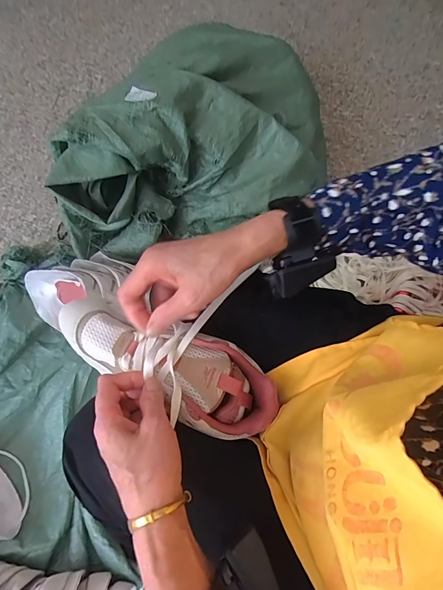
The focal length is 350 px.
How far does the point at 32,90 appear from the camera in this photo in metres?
1.119

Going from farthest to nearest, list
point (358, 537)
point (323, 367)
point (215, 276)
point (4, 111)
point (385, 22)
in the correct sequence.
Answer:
point (4, 111), point (385, 22), point (323, 367), point (215, 276), point (358, 537)

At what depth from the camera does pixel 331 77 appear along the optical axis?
1.033 m

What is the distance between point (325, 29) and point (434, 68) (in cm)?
32.6

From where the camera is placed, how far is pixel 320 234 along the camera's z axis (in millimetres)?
331

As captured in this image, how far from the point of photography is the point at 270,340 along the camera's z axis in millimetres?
407

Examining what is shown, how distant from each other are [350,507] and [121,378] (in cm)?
21.6

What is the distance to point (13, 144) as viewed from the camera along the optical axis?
1.036 metres

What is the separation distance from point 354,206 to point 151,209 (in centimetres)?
58.0

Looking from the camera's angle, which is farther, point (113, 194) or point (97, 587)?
point (113, 194)

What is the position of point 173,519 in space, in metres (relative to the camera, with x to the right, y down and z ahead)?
(-0.035, 0.165, 0.261)

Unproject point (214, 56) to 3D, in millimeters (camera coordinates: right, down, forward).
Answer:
(-16, -536, 790)

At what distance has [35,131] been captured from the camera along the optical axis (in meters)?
1.056

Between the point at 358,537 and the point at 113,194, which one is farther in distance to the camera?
the point at 113,194

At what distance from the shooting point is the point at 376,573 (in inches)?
8.39

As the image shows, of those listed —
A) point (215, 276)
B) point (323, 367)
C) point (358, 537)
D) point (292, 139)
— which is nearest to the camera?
point (358, 537)

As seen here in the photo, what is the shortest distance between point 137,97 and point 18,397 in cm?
66.3

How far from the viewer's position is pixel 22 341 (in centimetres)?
76.7

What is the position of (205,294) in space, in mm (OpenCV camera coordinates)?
(-14, 0, 314)

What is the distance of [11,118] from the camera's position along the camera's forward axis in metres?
1.078

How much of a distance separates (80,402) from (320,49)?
1.156 metres

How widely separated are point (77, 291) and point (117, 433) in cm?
53.4

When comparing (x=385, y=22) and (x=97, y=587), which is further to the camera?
(x=385, y=22)
